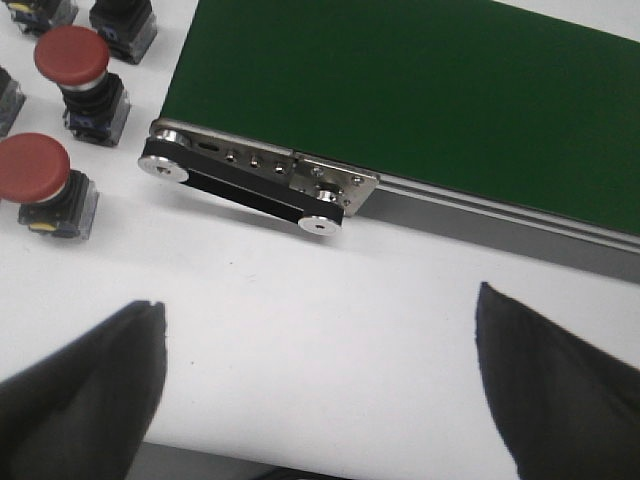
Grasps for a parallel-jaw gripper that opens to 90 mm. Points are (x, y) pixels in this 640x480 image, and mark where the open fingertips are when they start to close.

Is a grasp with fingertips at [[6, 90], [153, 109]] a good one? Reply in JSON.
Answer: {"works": true}

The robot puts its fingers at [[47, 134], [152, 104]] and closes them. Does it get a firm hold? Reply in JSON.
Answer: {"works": false, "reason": "slips"}

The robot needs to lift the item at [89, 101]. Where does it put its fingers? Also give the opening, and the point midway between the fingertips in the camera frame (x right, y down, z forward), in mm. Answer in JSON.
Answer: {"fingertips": [[32, 100], [134, 68]], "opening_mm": 61, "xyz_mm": [-143, -81, 300]}

